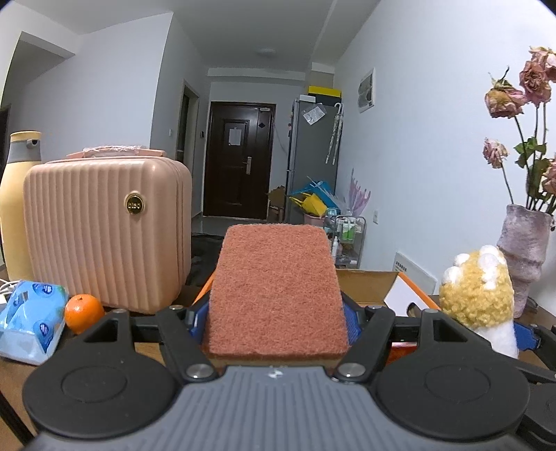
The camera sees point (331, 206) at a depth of 2.3 m.
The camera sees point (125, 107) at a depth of 2.1 m.
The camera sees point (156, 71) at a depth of 2.0 m.
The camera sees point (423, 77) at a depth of 1.0 m.
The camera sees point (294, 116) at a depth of 2.7 m.
